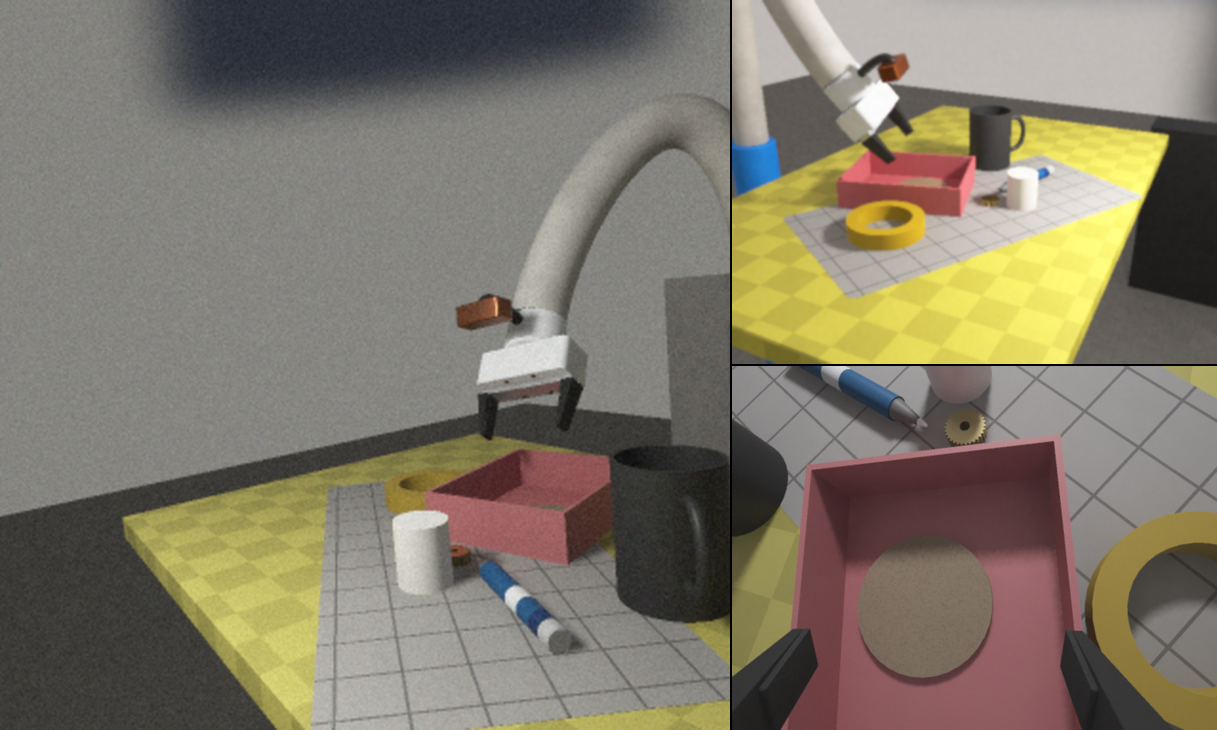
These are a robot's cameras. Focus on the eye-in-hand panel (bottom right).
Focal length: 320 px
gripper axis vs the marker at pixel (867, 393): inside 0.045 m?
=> no
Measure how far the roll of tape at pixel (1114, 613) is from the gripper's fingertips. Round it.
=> Distance is 10 cm.
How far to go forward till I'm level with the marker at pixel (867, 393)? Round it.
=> That'd be 17 cm.
